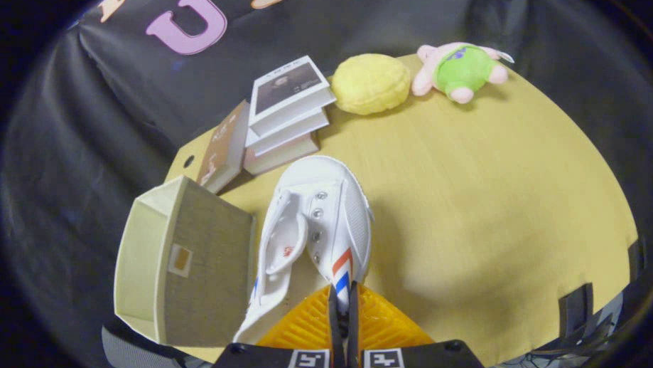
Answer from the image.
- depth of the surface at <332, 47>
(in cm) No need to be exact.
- 66 centimeters.
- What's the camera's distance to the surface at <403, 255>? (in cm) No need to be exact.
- 28 centimeters.
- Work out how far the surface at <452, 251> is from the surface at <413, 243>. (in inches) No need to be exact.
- 2 inches.
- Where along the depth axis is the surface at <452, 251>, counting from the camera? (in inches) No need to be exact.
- 10 inches.
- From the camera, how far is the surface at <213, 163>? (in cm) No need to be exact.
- 48 centimeters.
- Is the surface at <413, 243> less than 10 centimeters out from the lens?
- No.
